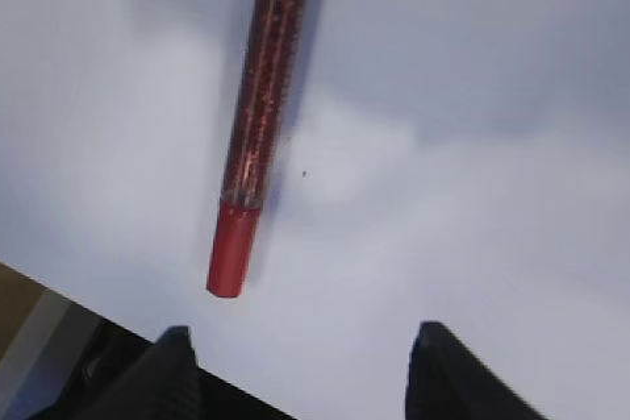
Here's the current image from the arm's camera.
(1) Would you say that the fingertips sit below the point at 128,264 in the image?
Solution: yes
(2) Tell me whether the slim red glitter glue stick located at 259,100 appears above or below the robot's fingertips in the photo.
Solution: above
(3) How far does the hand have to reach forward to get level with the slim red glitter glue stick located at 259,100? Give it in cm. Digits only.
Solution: 8.4
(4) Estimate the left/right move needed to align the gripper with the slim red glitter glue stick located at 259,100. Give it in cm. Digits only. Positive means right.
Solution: -1.0
